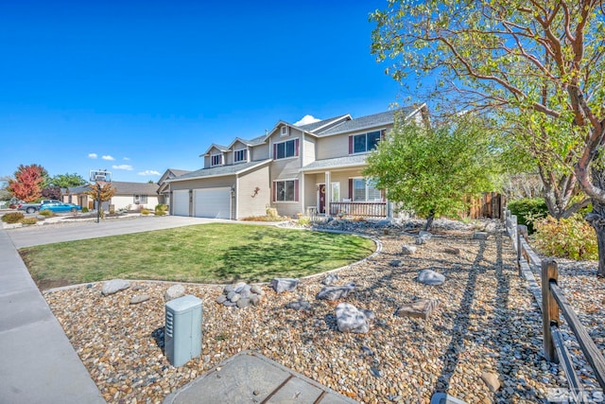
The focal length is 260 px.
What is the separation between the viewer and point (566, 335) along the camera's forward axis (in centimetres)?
291

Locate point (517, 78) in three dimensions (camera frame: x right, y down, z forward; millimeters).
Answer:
(4758, -2740, 5699)

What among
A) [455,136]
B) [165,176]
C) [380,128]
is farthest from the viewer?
[165,176]

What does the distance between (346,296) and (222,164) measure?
71.2ft

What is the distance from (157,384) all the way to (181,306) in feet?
2.29

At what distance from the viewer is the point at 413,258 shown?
21.4ft

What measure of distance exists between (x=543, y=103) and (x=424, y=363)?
8044 millimetres

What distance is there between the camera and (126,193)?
3600cm

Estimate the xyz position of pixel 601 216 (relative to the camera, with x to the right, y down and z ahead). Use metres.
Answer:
(5.34, 0.25, 4.59)

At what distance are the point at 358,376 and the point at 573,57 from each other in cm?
597

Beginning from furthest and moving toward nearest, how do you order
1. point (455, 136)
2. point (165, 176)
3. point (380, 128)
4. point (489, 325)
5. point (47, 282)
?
point (165, 176) → point (380, 128) → point (455, 136) → point (47, 282) → point (489, 325)

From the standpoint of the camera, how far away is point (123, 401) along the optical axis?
2.21m

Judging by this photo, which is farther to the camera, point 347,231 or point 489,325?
point 347,231

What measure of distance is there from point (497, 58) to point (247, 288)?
6592 millimetres

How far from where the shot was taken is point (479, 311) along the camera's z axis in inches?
142

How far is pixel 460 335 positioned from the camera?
3041mm

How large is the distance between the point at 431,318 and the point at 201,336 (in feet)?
9.61

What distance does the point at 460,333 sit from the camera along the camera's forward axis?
308 cm

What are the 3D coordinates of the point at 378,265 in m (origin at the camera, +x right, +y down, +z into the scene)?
(1.78, 1.48, 6.04)

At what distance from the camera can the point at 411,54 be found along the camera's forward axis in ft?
19.4

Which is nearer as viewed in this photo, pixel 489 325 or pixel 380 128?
pixel 489 325

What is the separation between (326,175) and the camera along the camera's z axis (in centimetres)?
1631

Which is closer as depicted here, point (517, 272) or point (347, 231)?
point (517, 272)
